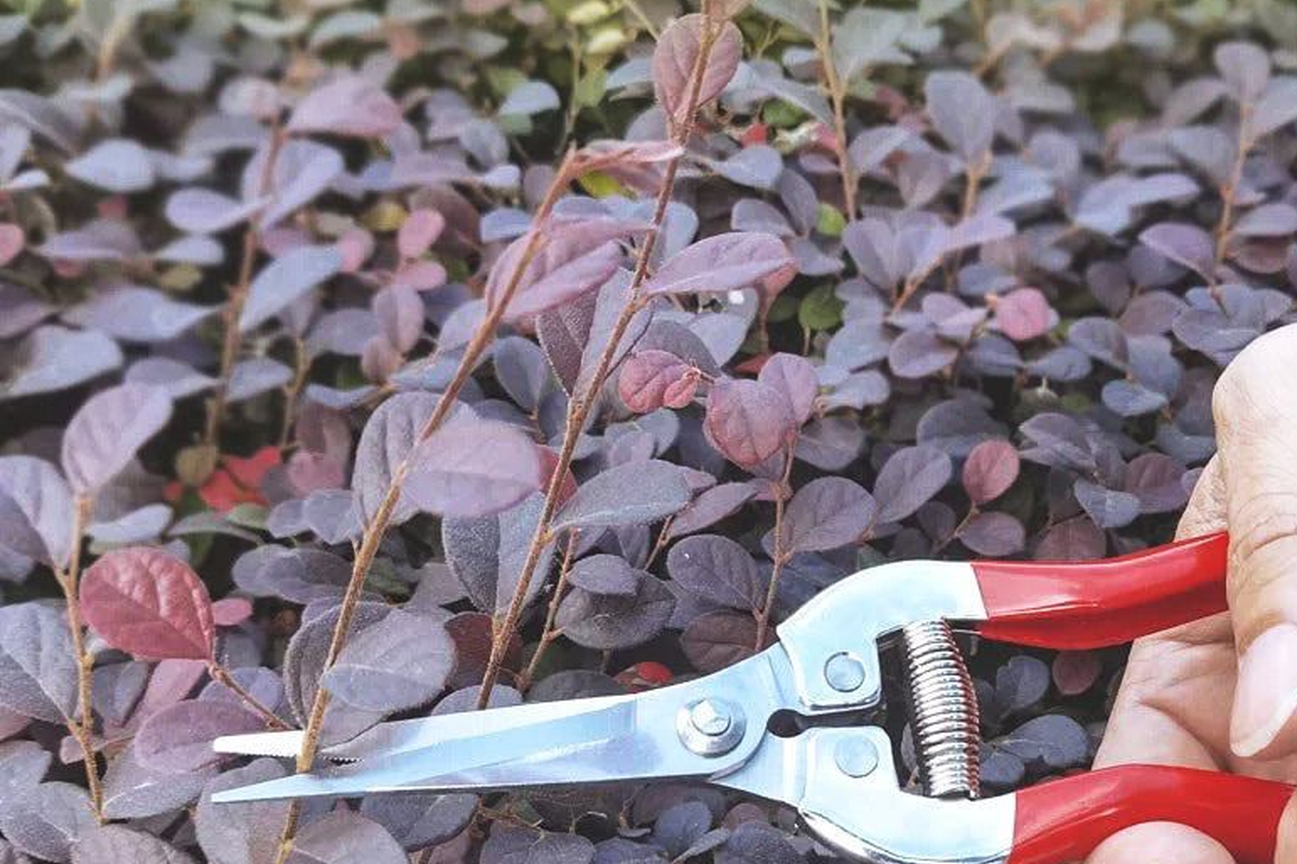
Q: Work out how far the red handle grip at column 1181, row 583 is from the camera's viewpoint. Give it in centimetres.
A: 33.7 cm from the camera.
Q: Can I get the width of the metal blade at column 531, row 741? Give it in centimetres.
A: It's about 1.1 cm across.
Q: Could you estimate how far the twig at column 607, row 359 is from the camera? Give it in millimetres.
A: It's 299 mm away.
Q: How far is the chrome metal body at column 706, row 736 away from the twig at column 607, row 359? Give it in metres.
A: 0.057 m or so.
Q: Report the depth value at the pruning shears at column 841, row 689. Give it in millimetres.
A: The depth is 332 mm.
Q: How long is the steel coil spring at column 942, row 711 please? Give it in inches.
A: That's around 1.1 in.
